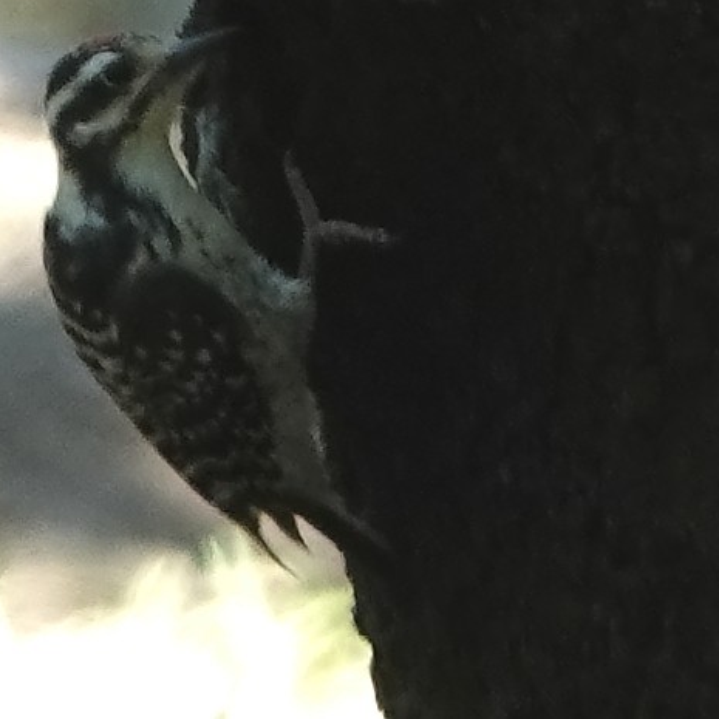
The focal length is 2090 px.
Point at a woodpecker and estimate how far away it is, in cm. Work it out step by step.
Position in the image: (187, 294)
Endpoints: (76, 48), (303, 545)
Apparent size = √((303 − 76)² + (545 − 48)²) = 546 px
Real size ≈ 14.0 cm
Distance = focal length × real size / apparent size = 2090 × 14.0 / 546 = 53.6 cm
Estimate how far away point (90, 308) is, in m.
0.539
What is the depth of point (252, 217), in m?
0.513
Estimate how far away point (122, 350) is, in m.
0.535
